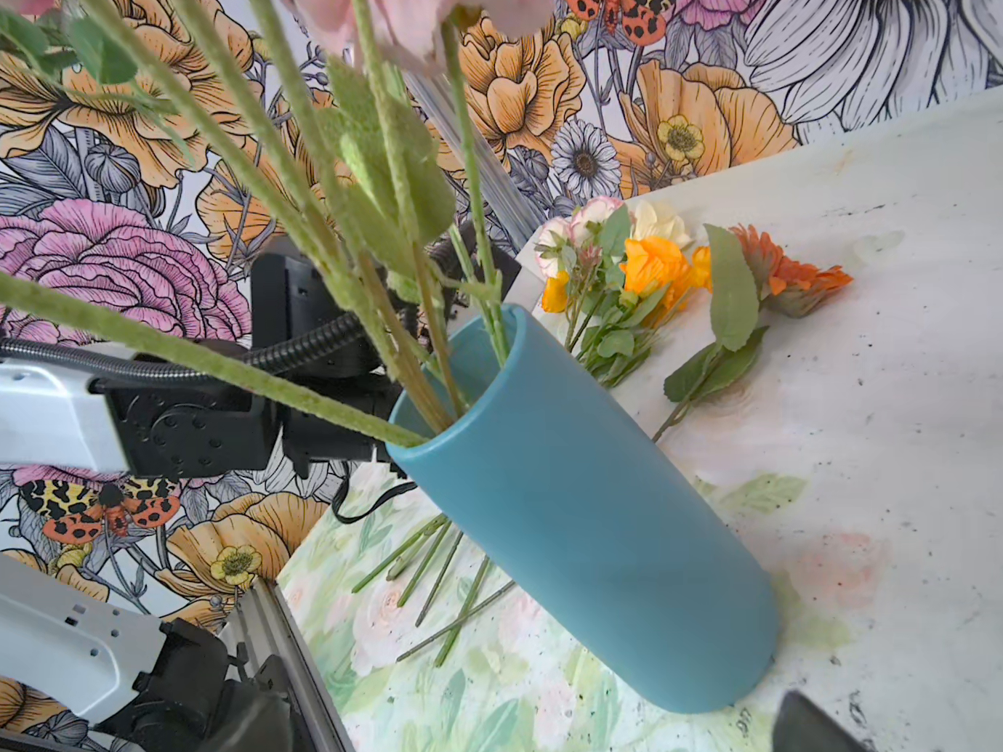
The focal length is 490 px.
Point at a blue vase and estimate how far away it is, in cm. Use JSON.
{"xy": [551, 478], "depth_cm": 16.7}
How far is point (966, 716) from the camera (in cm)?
20.4
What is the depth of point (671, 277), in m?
0.469
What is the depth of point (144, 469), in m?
0.279
